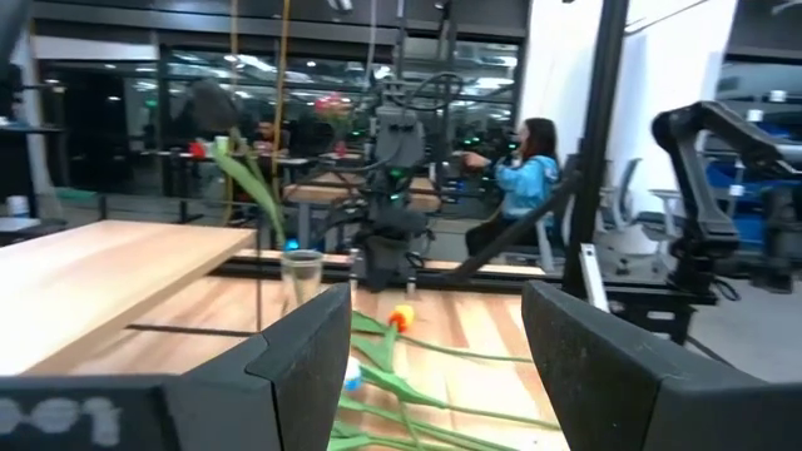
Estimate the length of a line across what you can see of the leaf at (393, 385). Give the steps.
Real size ≈ 7.8 cm
Opposite edges: (363, 368), (428, 405)
Size in the image = sqrt((428 - 363)^2 + (405 - 368)^2) = 75 px
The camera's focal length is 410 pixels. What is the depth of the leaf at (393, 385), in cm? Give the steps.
Depth = focal length * real size / size in the image = 410 * 7.8 / 75 = 42.6 cm
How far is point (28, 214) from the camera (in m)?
3.498
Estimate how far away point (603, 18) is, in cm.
67.6
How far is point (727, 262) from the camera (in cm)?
76.5
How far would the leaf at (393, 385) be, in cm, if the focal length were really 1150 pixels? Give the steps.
Depth = focal length * real size / size in the image = 1150 * 7.8 / 75 = 119.6 cm
